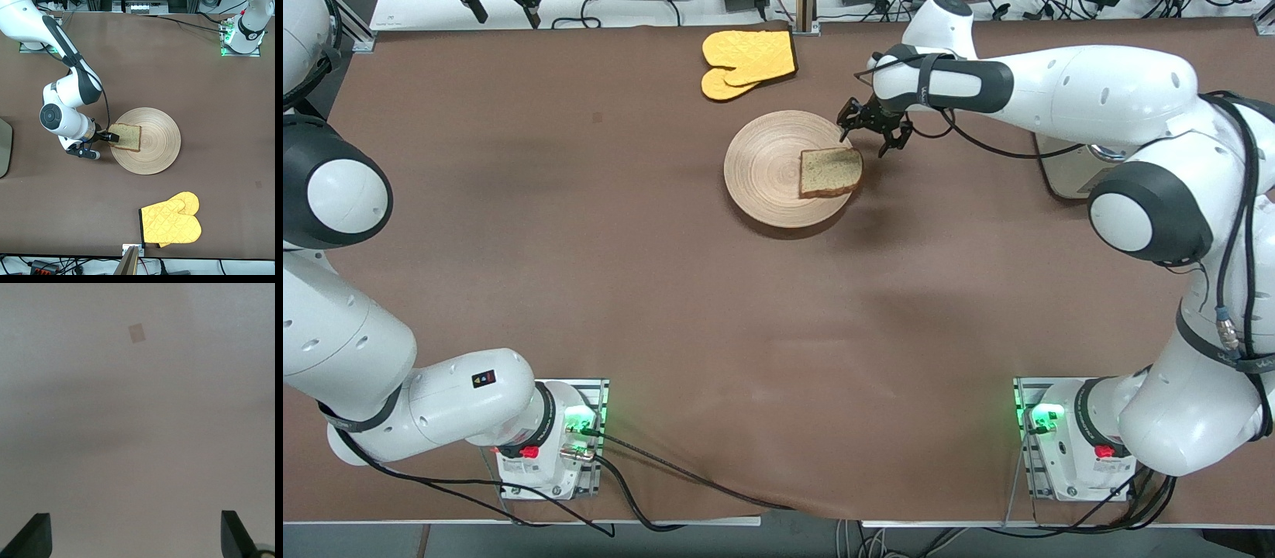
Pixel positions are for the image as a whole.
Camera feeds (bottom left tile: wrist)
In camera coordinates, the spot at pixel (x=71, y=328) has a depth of 50.0 centimeters.
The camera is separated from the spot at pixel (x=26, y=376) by 53.0 centimeters.
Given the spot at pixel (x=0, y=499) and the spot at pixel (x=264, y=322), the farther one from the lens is the spot at pixel (x=0, y=499).
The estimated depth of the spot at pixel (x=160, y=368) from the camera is 50.8 centimeters.
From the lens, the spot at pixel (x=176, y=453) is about 55.1 centimeters away.
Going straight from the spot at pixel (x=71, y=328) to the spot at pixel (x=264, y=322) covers 33.5 centimeters.
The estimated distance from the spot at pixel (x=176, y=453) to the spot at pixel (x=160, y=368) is 16.4 centimeters.
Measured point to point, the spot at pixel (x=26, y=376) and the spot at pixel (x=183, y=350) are 28.7 centimeters apart.
